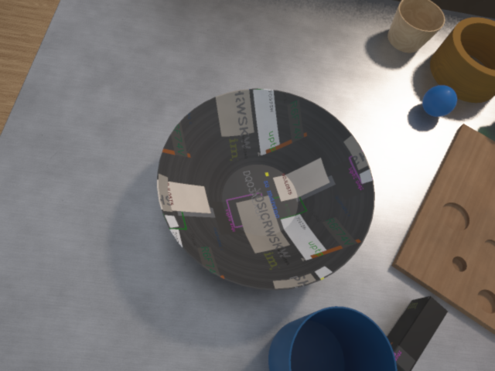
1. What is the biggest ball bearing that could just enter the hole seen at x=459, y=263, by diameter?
1.5 centimeters
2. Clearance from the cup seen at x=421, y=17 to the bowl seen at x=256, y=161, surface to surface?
18.9 centimeters
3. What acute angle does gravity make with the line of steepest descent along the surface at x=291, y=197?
90°
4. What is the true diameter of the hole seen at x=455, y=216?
3.2 centimeters
